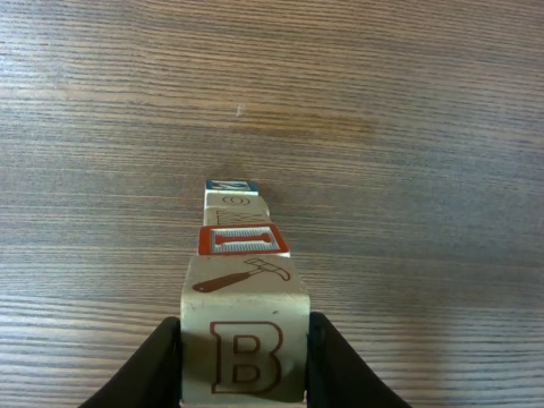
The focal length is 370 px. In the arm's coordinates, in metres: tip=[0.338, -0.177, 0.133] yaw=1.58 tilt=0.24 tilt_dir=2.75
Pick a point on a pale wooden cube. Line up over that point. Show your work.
Pale wooden cube: at (245, 298)
Spot straight below the gripper: (240, 335)
Offset right in the picture ≈ 0.000 m
Offset up in the picture ≈ 0.013 m
Picture right, in the arm's axes = (cos(yaw), sin(yaw)) = (cos(1.58), sin(1.58)) = (-0.009, 1.000)
Picture up, in the arm's axes = (-sin(yaw), cos(yaw)) = (-1.000, -0.009)
Move = offset right × picture right + offset up × picture up = 0.000 × (-0.009, 1.000) + 0.013 × (-1.000, -0.009) = (-0.013, 0.000) m
Goal = tip + move = (0.338, -0.177) + (-0.013, 0.000) = (0.325, -0.177) m
Distance to move = √((-0.013)² + 0.000²) = 0.013 m
Lined up to begin with (within 0.02 m)? 0.013 < 0.02, so yes
